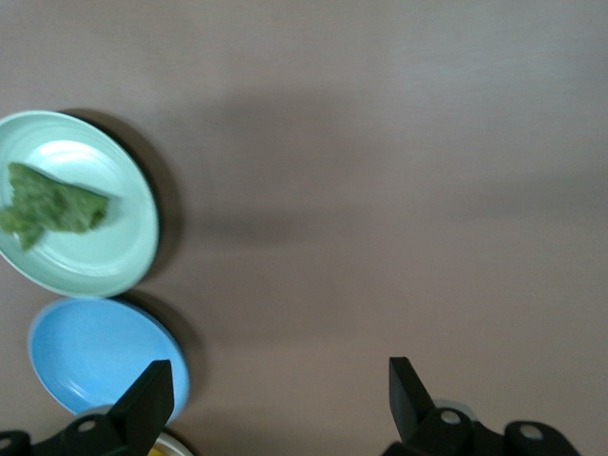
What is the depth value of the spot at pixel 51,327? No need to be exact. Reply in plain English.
I'd estimate 440 mm.

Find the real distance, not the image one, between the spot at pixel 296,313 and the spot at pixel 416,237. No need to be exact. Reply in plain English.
Approximately 155 mm.

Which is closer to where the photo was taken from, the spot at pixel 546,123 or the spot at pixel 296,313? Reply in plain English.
Pretty sure it's the spot at pixel 546,123.

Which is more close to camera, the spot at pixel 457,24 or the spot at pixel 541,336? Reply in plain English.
Closer: the spot at pixel 457,24

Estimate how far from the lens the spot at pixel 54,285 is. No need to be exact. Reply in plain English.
Its depth is about 409 mm.

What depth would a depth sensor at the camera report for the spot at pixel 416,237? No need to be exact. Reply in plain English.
The spot at pixel 416,237 sits about 366 mm away.

